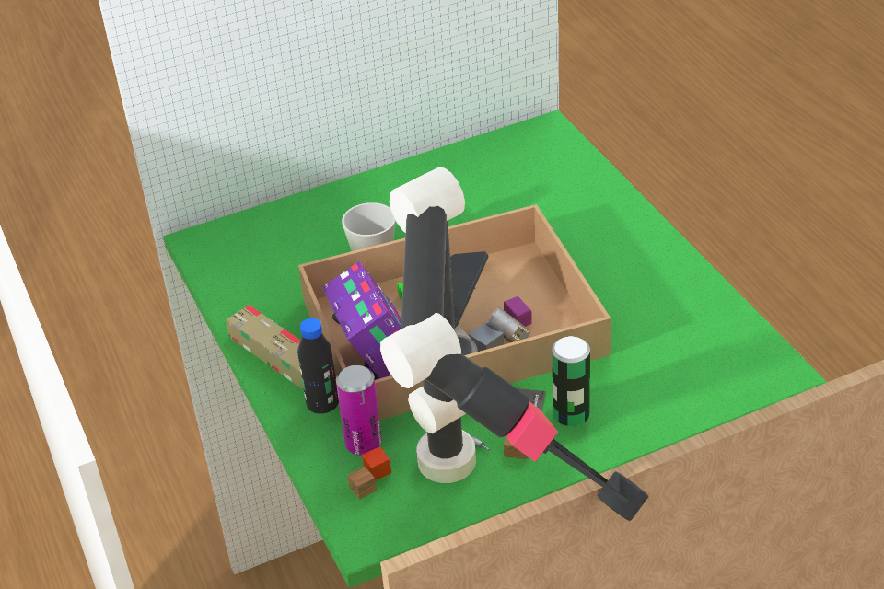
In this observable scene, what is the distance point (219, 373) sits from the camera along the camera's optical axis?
2.813 m

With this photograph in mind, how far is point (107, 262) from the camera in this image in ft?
13.066

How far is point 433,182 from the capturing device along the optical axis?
5.879ft

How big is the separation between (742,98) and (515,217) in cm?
215.2

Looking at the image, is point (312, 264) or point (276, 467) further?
point (276, 467)

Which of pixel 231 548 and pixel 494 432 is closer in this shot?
pixel 494 432

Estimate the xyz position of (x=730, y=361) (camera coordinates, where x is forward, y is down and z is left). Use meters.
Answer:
(2.241, 0.100, -0.430)

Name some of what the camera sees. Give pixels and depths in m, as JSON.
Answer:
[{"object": "cube", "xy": [362, 482], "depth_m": 2.061}, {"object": "bottle", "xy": [317, 368], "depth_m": 2.147}]

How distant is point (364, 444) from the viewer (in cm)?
211.9

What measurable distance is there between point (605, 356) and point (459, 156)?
1.887 feet

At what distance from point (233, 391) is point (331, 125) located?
1.907ft

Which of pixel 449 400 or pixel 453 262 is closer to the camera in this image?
pixel 449 400

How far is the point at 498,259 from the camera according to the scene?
244.7 cm

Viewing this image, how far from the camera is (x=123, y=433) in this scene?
11.466ft

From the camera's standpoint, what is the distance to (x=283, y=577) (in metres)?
3.147

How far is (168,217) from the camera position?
2.556 metres

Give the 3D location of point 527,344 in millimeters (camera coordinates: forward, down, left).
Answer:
(2193, 73, -124)

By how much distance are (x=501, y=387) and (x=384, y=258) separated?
73.8 centimetres
